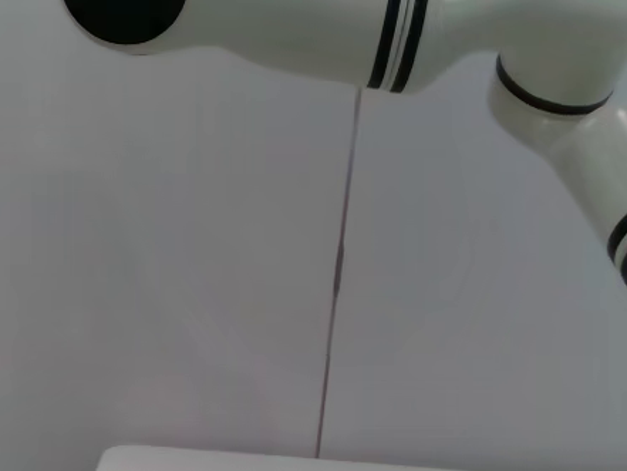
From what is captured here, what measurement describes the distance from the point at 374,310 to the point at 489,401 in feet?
0.46

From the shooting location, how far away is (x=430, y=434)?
800 millimetres

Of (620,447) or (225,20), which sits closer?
(225,20)

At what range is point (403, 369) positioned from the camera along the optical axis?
31.02 inches

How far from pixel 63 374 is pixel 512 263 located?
413 millimetres

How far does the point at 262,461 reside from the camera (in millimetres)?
753

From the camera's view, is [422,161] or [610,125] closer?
[610,125]

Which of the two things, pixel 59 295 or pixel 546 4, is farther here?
pixel 59 295

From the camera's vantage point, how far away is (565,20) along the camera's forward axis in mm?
437

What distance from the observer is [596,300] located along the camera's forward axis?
806 mm

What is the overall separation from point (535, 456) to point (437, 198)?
0.858ft

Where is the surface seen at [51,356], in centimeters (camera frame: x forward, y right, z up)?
(74.3, -22.8, -10.5)

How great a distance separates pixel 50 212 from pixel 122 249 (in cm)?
6.8

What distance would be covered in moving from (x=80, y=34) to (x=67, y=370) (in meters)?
0.29

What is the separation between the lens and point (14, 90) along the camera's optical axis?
28.03 inches

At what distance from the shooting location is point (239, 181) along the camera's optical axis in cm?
74.7

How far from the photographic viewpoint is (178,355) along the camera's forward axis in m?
0.76

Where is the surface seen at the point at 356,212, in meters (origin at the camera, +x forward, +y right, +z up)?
(0.764, 0.038, 0.020)

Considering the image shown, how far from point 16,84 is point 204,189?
0.583ft

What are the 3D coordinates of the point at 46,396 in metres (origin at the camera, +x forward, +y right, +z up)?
(0.746, -0.234, -0.141)

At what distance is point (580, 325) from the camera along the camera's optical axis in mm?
806
